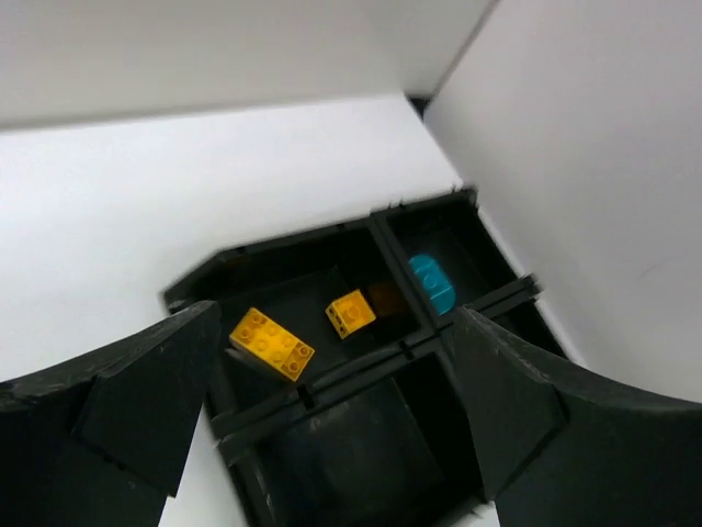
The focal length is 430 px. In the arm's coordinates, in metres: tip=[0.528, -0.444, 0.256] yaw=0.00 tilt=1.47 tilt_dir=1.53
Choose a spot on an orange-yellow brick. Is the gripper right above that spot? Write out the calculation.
Orange-yellow brick: at (257, 335)
Where the gripper would land: (235, 428)
Gap right in the picture ≈ 0.009 m
Gap up in the picture ≈ 0.079 m
Picture right, in the arm's axes = (cos(yaw), sin(yaw)) = (cos(0.00), sin(0.00)) = (1.000, 0.000)
Picture up, in the arm's axes = (-sin(yaw), cos(yaw)) = (0.000, 1.000)
Move = gap right * picture right + gap up * picture up = 0.009 * (1.000, 0.000) + 0.079 * (0.000, 1.000) = (0.009, 0.079) m
New position = tip + move = (0.528, -0.444) + (0.009, 0.079) = (0.537, -0.365) m
Length of the move = sqrt(0.009^2 + 0.079^2) = 0.080 m
Lined up (within 0.02 m)? 0.080 >= 0.02, so no
